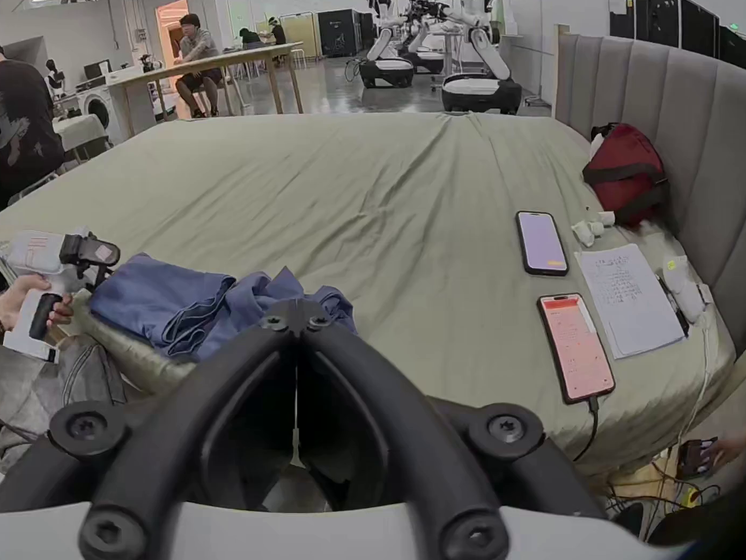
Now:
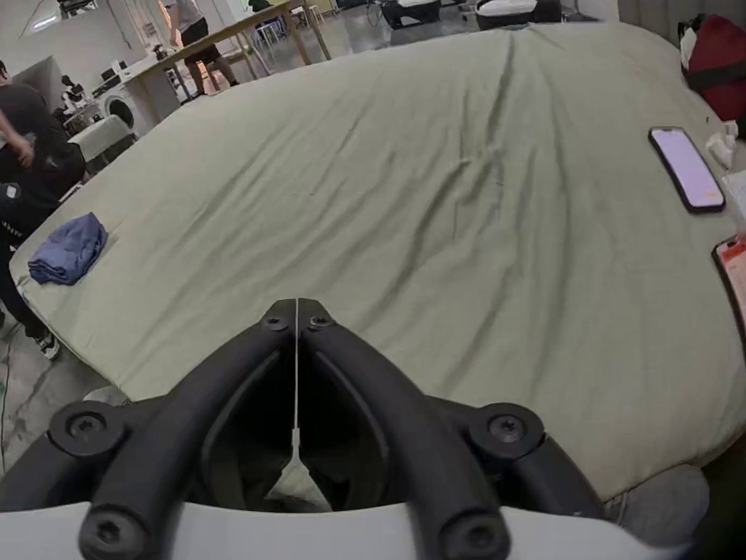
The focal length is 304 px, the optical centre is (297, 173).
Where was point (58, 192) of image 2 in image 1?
[34, 177]
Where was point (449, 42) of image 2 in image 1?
[397, 118]
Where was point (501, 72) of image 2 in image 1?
[420, 153]
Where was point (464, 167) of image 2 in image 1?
[359, 218]
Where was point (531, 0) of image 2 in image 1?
[493, 84]
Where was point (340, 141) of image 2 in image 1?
[282, 186]
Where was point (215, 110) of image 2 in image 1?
[189, 137]
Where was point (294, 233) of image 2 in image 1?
[235, 242]
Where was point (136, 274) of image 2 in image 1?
hidden
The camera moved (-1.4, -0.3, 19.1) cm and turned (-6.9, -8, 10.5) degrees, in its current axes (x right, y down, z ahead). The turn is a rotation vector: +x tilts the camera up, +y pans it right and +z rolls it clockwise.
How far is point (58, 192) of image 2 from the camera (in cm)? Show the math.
In image 1: (34, 177)
Lens distortion: too large to triangulate
Depth: about 116.0 cm
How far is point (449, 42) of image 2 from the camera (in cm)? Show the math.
In image 1: (397, 118)
Lens distortion: too large to triangulate
Depth: about 83.7 cm
